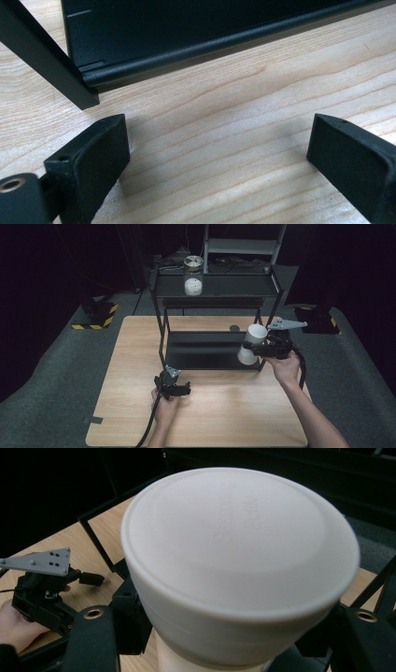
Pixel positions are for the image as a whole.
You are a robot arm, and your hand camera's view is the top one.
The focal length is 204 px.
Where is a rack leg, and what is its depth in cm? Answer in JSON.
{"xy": [48, 60], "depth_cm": 8.7}
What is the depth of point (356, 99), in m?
0.13
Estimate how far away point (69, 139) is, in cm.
11.9
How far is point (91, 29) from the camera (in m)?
0.14
